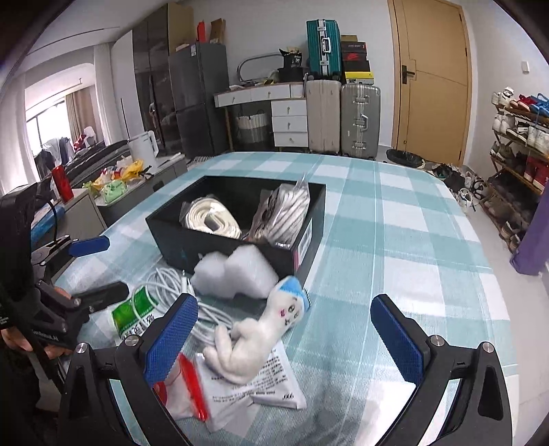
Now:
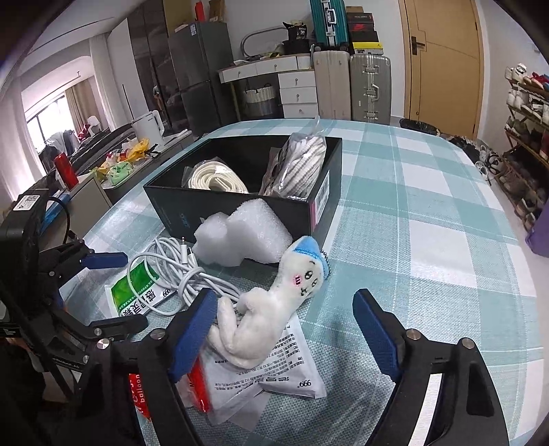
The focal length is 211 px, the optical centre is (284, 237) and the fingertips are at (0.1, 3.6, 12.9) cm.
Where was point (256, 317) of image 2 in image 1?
[248, 341]
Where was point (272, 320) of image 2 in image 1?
[261, 345]
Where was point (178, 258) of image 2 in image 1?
[178, 288]
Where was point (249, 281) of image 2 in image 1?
[241, 311]
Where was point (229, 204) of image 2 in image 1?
[224, 244]
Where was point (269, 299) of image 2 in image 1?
[258, 328]
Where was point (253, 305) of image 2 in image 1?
[246, 332]
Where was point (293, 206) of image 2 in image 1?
[280, 251]
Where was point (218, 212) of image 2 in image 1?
[215, 251]
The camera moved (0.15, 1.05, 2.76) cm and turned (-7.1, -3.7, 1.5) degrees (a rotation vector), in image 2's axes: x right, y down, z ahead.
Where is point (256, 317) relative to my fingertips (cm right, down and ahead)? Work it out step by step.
Match in image 1: (248, 341)
Lens distortion: too large to triangulate
Estimated depth ~ 11.0 cm
Right of the camera ~ -1.5 cm
Down from the camera ~ 4.4 cm
From the fingertips = (right, down, depth) - fingertips = (-1.5, 4.4, 11.0) - (0.1, 3.6, 12.9) = (-1.6, 0.8, -1.9) cm
Between the fingers? yes
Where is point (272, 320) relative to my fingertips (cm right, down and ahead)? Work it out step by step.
Match in image 1: (261, 345)
Lens distortion: too large to triangulate
Estimated depth ~ 11.1 cm
Right of the camera ~ -0.7 cm
Down from the camera ~ 4.6 cm
From the fingertips = (right, down, depth) - fingertips = (-0.7, 4.6, 11.1) - (0.1, 3.6, 12.9) = (-0.8, 1.0, -1.8) cm
Between the fingers? yes
